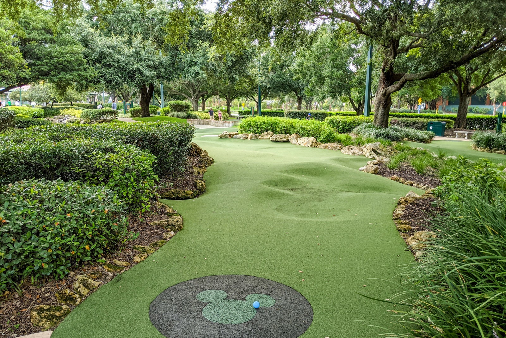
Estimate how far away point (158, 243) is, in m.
4.52
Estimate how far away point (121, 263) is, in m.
3.87
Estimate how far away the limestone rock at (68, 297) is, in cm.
314.5
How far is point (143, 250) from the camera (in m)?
4.30
